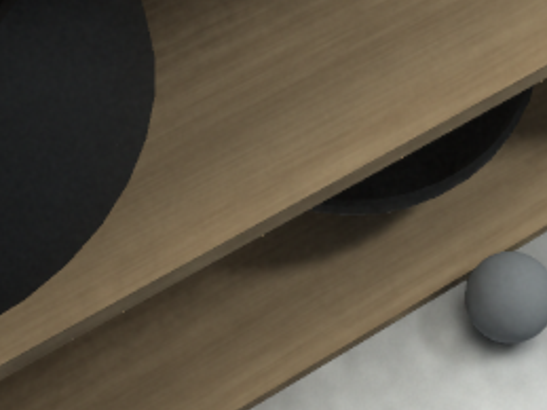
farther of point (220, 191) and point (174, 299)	Point (174, 299)
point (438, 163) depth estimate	21.1 in
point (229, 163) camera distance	14.6 in
